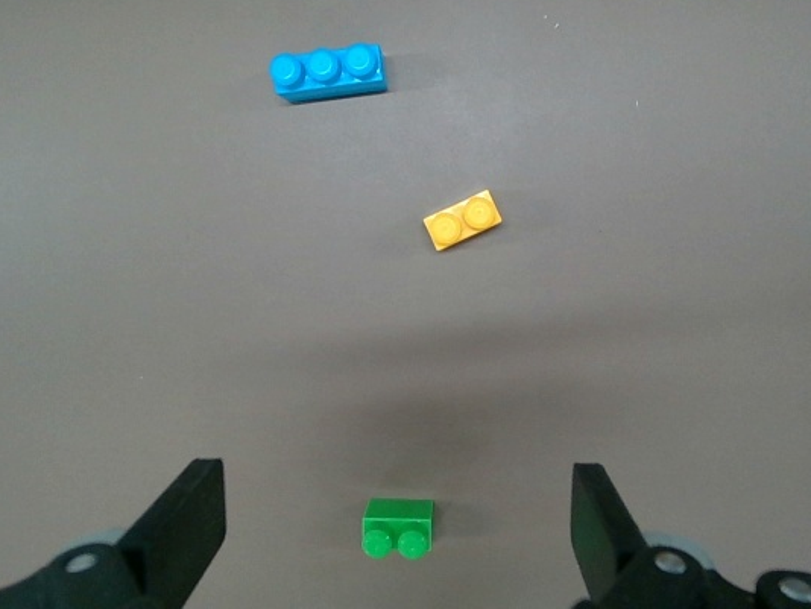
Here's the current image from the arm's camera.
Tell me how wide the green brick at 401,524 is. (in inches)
From the image, the width of the green brick at 401,524 is estimated at 2.4 in.
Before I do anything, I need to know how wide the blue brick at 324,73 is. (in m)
A gripper closing on the blue brick at 324,73 needs an opening of about 0.044 m.
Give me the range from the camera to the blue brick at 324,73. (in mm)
In camera coordinates, the blue brick at 324,73 has a depth of 494 mm.
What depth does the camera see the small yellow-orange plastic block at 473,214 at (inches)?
Along the camera's viewing axis, the small yellow-orange plastic block at 473,214 is 19.8 in out.
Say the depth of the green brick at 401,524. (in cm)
Relative to the camera, the green brick at 401,524 sits at a depth of 52.7 cm.
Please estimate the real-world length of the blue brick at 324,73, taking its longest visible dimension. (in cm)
The longest measurement of the blue brick at 324,73 is around 9.4 cm.
